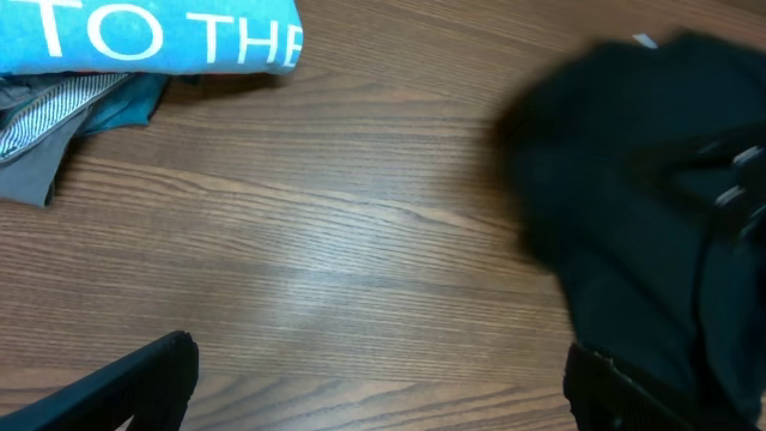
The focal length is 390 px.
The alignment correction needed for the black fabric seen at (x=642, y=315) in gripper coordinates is 0.263 m right and 0.191 m down.
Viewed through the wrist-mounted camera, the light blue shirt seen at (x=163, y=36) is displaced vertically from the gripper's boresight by 0.067 m up.
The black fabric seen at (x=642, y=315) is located 0.402 m from the end effector's fingertips.
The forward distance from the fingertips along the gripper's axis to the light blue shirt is 0.204 m.
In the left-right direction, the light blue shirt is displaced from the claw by 0.143 m left.
